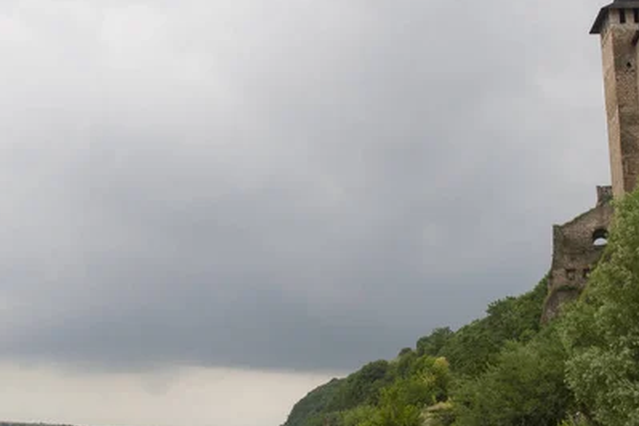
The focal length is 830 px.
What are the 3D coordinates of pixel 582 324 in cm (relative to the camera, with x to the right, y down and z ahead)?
(563, 239, 1748)

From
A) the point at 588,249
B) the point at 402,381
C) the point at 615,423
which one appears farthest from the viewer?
the point at 402,381

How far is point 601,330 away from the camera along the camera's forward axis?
15.6 m

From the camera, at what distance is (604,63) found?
46.1m

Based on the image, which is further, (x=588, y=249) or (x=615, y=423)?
(x=588, y=249)

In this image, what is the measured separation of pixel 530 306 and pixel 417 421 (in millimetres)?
17546

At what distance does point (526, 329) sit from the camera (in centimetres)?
5411

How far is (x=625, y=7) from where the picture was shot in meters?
45.0

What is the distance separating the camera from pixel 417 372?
6424 cm

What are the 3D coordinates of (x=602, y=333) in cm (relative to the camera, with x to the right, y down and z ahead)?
(553, 236, 1589)

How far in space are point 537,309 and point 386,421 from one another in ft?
53.5

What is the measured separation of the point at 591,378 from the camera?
14949mm

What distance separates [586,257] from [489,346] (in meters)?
12.3

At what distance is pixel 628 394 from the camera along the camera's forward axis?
13755 millimetres

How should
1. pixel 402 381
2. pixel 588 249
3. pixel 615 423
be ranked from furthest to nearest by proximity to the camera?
1. pixel 402 381
2. pixel 588 249
3. pixel 615 423

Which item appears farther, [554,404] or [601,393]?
[554,404]

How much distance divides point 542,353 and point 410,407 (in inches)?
1065

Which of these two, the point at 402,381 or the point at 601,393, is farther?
the point at 402,381

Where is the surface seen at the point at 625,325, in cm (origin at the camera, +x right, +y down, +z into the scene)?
(561, 207, 1492)

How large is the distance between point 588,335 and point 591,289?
1668 mm

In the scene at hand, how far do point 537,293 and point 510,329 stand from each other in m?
8.06

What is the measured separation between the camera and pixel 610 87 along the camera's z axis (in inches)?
1764

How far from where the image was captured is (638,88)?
4350 cm
